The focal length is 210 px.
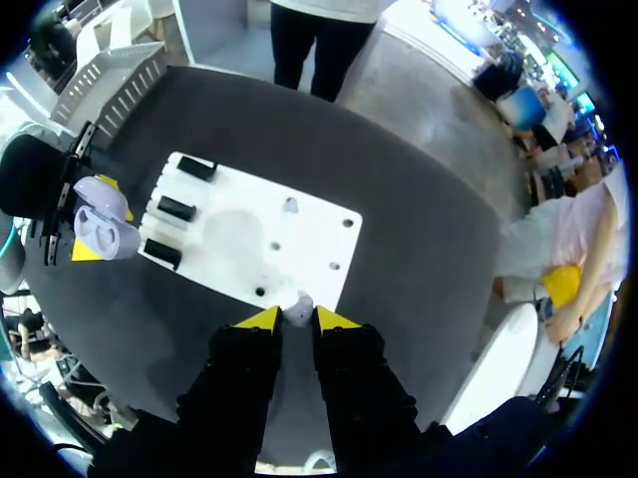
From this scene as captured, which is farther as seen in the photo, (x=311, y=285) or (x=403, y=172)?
(x=403, y=172)

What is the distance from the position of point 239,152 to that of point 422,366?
0.459m

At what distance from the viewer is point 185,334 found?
235 millimetres

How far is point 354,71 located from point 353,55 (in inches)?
32.83

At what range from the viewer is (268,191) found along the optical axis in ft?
0.883

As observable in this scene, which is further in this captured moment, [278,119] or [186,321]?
[278,119]

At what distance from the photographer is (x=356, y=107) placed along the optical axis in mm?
1141

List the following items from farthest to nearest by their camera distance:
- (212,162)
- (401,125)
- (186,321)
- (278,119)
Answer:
(401,125)
(278,119)
(212,162)
(186,321)

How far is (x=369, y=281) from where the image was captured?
0.280 meters

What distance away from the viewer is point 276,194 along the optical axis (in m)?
0.270

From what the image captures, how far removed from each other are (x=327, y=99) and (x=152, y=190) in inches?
35.56

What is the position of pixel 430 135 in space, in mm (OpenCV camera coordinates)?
(886, -695, 1214)

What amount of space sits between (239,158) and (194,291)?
0.191 meters

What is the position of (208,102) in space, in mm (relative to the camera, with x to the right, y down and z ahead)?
(-163, -218, 275)

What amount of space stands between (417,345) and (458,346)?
0.388ft

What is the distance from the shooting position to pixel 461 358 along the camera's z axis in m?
0.285

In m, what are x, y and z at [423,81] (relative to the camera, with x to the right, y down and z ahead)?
(1.042, -1.357, 1.309)

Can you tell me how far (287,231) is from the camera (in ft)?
0.874

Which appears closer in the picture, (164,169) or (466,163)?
(164,169)

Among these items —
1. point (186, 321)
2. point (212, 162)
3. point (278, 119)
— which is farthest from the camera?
point (278, 119)

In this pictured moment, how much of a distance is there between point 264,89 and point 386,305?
0.396 m

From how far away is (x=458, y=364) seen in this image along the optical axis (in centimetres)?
28.3

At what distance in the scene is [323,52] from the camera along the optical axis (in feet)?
1.862
